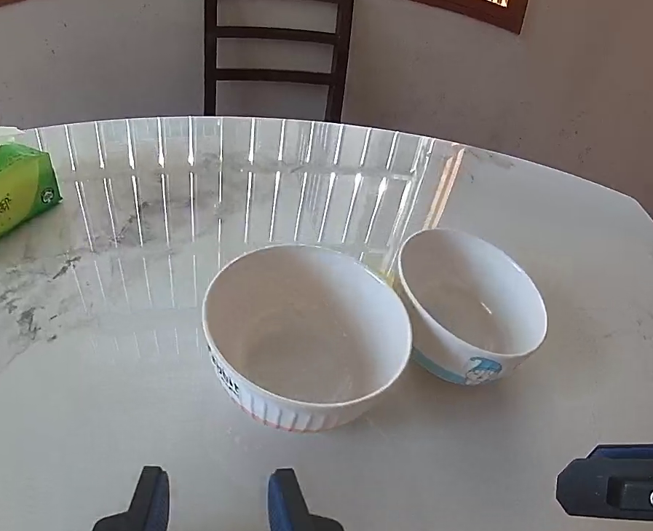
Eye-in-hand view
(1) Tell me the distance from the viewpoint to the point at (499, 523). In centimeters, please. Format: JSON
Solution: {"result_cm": 23.2}
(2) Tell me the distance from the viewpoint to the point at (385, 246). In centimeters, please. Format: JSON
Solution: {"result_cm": 40.4}
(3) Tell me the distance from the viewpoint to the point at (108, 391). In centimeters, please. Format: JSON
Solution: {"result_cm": 24.2}
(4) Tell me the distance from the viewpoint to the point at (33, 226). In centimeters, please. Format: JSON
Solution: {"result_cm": 34.3}
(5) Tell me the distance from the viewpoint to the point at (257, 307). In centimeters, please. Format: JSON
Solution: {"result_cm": 27.4}
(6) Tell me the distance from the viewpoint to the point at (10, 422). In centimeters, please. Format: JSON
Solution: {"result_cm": 20.9}
